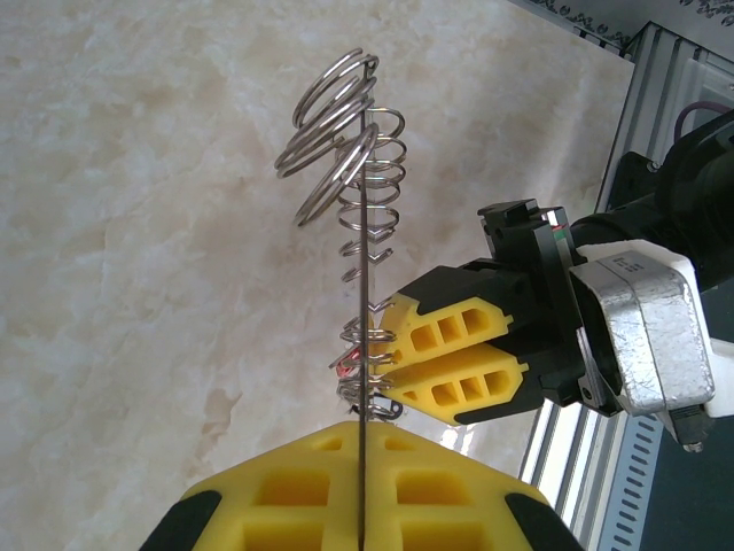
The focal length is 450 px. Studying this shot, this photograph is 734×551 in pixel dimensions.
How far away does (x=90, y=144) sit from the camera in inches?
17.24

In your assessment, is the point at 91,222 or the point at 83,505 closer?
the point at 83,505

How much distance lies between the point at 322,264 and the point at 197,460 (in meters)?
0.207

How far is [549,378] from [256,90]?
0.426 metres

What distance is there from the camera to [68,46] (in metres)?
0.461

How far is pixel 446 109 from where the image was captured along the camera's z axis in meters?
0.514

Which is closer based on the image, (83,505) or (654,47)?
(83,505)

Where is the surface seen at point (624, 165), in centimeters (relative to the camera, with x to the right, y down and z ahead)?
(31.3, -13.4, 52.7)

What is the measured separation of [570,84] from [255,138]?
39.1 cm

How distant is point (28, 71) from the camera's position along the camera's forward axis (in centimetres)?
44.7

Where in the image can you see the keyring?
(342, 175)

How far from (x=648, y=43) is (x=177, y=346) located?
0.690 metres

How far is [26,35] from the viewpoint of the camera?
0.457m

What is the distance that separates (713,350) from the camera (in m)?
0.130

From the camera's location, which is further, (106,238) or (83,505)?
(106,238)

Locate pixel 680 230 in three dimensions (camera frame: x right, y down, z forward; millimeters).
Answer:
(147, -22, 204)

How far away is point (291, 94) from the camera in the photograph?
48.8 cm

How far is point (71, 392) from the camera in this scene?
0.380m
